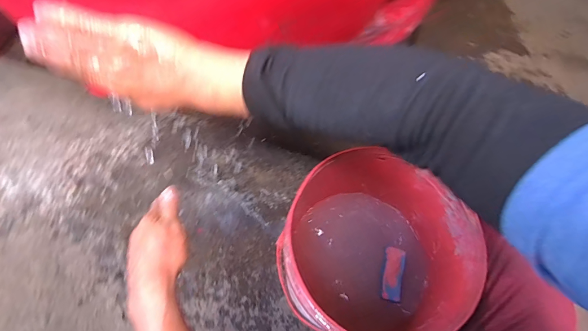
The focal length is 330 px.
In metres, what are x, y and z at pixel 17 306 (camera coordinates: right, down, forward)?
(-0.597, 0.305, 0.720)

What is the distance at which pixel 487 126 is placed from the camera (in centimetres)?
20.2

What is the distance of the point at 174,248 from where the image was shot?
0.381 metres

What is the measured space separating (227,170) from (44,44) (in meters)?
0.608

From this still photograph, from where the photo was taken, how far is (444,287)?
1.857 ft

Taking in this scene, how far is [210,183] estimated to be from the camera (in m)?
0.886

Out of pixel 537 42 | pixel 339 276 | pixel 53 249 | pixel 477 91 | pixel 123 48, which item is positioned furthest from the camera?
pixel 537 42

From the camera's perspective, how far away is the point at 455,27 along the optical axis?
1252 mm

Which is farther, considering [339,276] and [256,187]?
[256,187]

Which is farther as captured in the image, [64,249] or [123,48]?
[64,249]

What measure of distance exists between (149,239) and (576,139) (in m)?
0.390

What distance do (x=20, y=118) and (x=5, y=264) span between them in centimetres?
41.5

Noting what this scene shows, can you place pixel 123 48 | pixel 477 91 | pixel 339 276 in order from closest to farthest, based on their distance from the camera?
pixel 477 91
pixel 123 48
pixel 339 276

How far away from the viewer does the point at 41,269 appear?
76.2 cm

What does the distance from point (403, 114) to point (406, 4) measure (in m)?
0.296

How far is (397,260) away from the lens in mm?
672

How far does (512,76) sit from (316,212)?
3.229 ft

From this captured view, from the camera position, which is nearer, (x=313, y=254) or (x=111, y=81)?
(x=111, y=81)

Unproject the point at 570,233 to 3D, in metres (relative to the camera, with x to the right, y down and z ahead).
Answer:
(0.141, 0.035, 0.171)

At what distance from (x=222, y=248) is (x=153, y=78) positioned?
0.586m

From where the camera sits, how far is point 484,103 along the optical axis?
8.05 inches

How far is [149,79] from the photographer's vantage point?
0.316 meters

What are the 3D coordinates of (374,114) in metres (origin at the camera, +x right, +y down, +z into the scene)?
(0.057, -0.036, 0.237)
